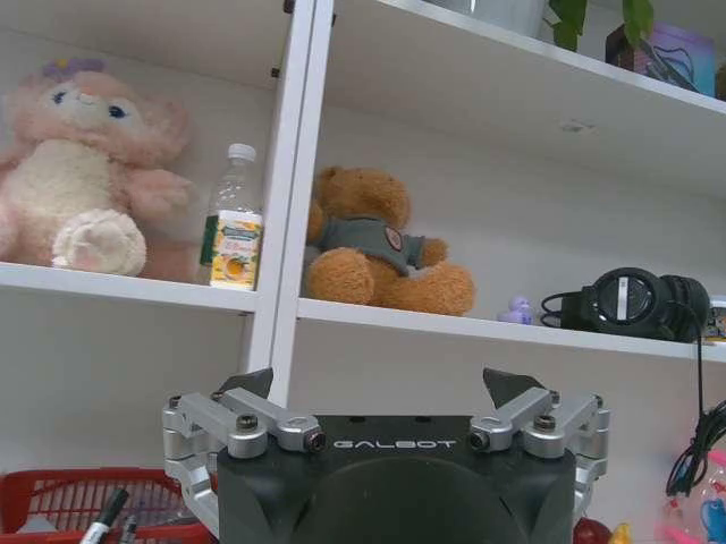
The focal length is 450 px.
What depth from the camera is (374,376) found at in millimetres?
685

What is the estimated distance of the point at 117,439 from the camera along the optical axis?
1.871ft

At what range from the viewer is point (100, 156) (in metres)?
0.488

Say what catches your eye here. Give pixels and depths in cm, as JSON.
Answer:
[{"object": "brown teddy", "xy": [379, 256], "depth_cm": 55.6}]

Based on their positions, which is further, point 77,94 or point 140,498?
point 140,498

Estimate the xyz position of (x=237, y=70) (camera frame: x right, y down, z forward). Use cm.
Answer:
(-17.1, -29.1, 62.8)

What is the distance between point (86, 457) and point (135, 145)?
394 mm

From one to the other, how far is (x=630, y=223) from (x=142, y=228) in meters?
0.849

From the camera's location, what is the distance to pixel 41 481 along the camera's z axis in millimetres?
526

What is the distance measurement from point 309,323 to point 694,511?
2.426 ft

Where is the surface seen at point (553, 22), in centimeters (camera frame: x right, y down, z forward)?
(31.1, -40.4, 70.1)

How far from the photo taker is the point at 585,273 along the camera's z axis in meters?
0.811

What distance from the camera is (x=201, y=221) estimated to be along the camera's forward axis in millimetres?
609

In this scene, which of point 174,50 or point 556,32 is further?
point 556,32

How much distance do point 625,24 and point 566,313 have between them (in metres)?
0.423

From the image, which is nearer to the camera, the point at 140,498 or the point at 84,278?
the point at 84,278

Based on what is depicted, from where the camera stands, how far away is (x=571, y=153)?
0.778 m

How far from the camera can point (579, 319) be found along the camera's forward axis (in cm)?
64.8
